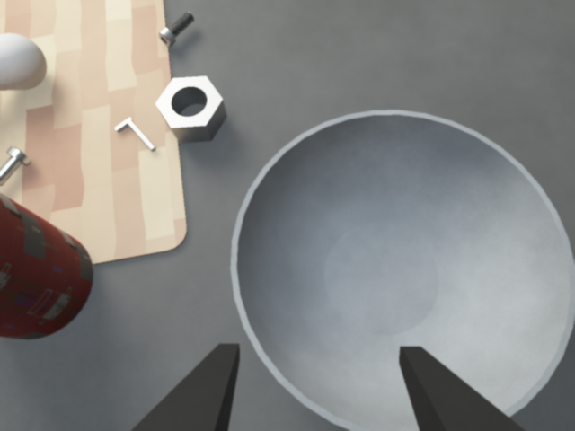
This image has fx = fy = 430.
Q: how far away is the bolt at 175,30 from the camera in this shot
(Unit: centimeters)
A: 32.0 cm
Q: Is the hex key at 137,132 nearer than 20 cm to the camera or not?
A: no
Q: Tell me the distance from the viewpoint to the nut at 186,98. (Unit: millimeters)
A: 298 mm
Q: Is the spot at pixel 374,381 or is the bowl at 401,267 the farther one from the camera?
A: the bowl at 401,267
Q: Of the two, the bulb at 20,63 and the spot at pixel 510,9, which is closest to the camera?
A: the bulb at 20,63
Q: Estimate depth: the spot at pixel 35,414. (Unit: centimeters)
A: 23.9 cm
